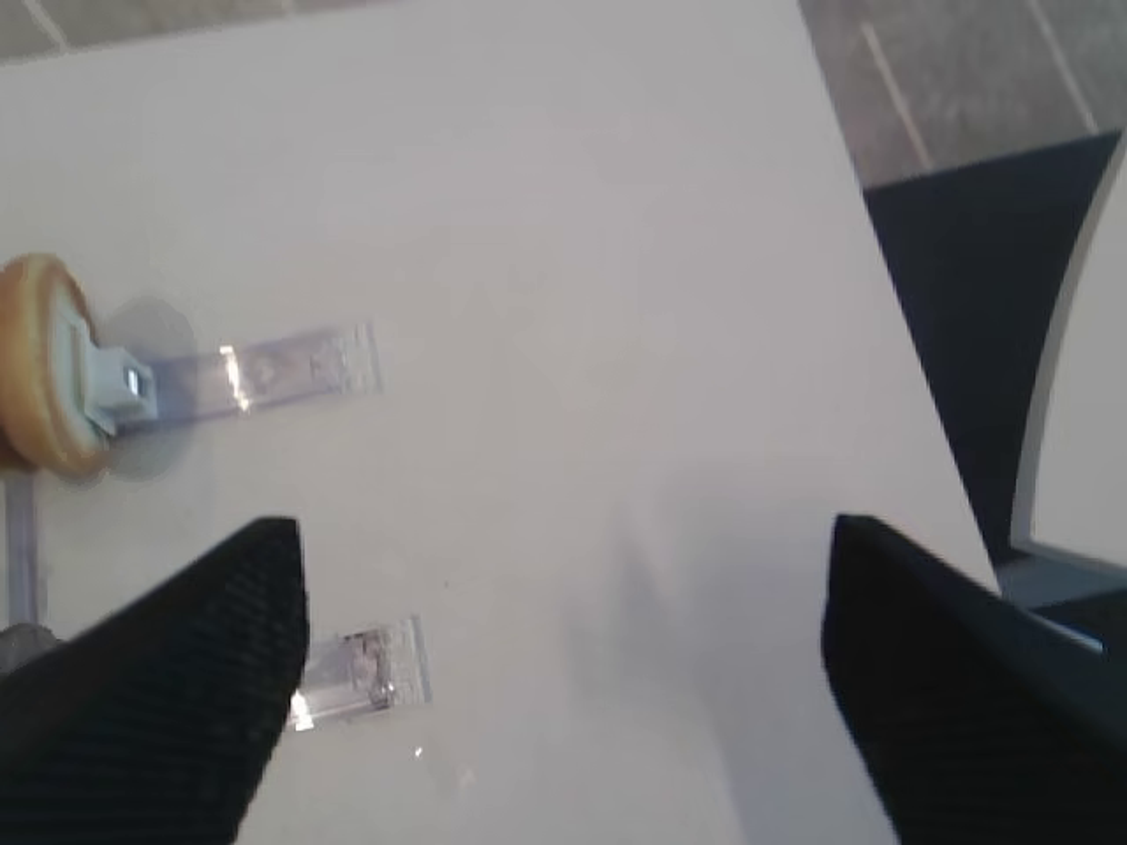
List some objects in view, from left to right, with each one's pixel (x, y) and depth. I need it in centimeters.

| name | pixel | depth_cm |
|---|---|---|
| clear plastic strip | [18, 488] | 41.0 |
| clear plastic strip | [231, 381] | 42.7 |
| clear plastic strip | [383, 668] | 39.1 |

